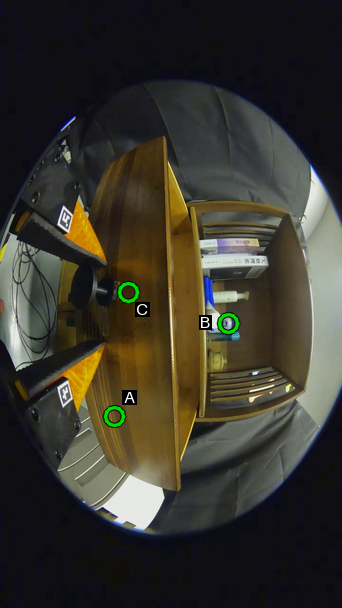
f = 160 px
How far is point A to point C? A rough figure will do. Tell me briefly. About 6 inches apart.
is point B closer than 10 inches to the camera no
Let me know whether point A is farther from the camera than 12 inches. no
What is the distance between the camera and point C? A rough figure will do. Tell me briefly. I'd say 6 inches.
